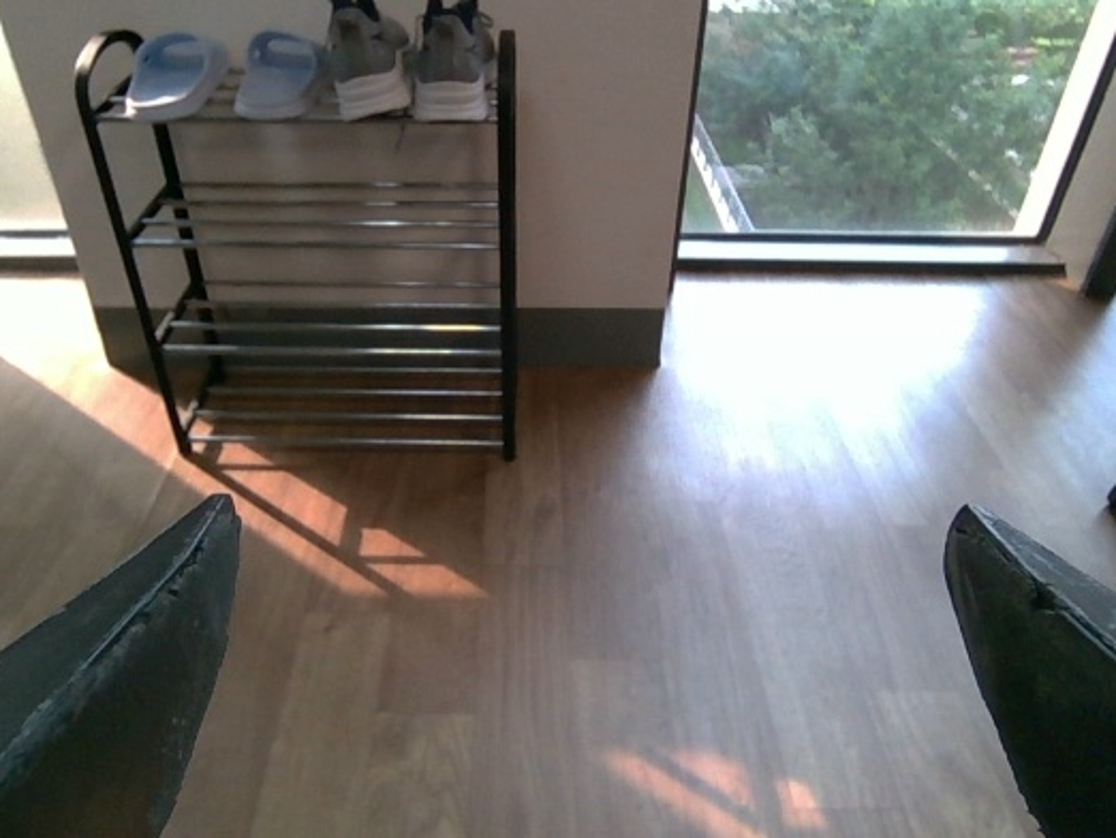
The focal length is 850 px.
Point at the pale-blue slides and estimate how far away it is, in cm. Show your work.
Pixel: (172, 75)
Edges: (132, 70), (215, 91)
Size in the image = √((215 - 132)² + (91 - 70)²) = 86 px
Physical size ≈ 9.8 cm
Depth = focal length × physical size / size in the image = 850 × 9.8 / 86 = 96.9 cm
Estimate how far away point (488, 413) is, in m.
1.304
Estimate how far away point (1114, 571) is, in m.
1.058
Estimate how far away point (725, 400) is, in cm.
134.4
